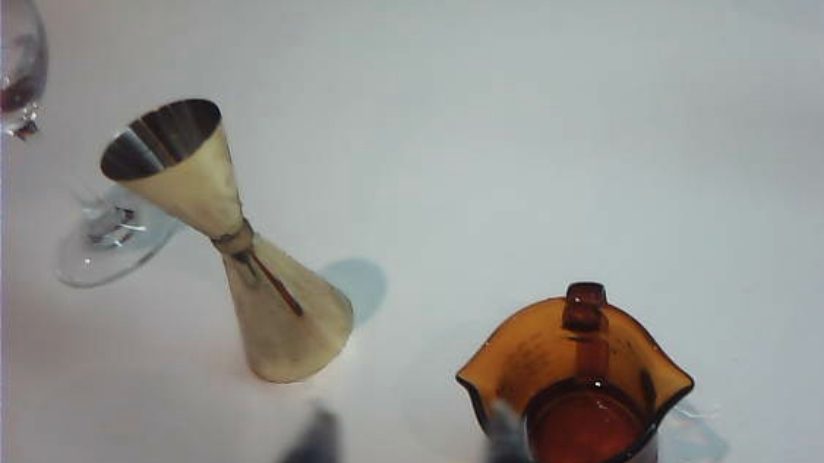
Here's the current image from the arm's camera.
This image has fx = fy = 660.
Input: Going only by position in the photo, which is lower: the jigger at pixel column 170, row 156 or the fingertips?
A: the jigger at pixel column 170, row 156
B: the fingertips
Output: B
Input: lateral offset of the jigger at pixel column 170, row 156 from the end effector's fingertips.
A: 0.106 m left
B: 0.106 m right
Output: A
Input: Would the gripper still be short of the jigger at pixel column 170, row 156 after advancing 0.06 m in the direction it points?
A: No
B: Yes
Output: B
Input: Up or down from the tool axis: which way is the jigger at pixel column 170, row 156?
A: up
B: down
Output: B
